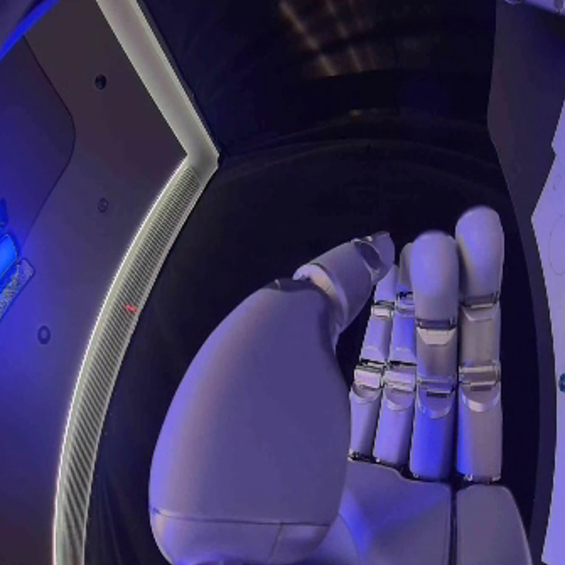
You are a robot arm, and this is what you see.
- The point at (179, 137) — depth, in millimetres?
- Roughly 1506 mm.
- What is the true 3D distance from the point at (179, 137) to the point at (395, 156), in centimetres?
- Roughly 147.4 cm.
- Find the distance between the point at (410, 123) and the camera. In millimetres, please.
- Roughly 782 mm.
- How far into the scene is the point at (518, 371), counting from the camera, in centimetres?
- Roughly 29.9 cm.
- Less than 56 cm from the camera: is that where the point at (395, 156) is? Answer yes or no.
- No.
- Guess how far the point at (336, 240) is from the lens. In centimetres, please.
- Roughly 69.5 cm.
